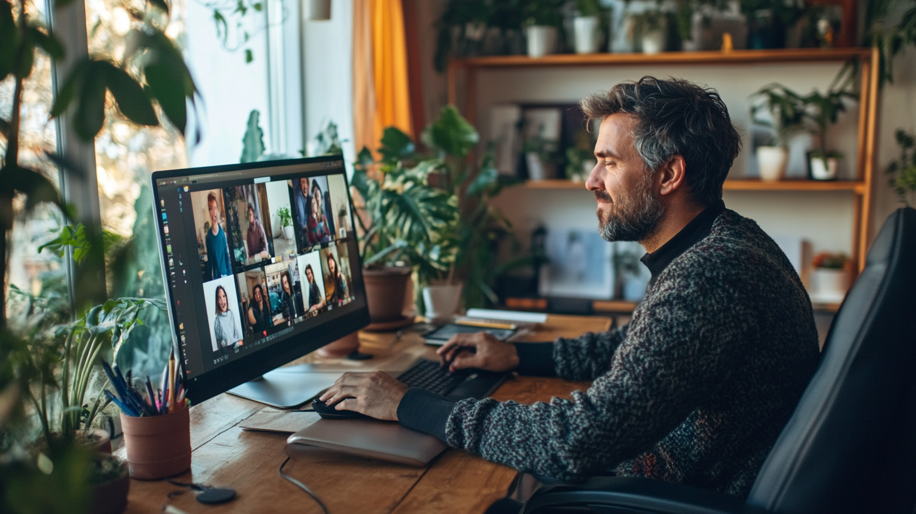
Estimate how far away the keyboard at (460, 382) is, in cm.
138.9
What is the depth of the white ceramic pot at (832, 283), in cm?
307.2
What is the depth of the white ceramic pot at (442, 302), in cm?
198.7
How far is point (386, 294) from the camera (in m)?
1.812
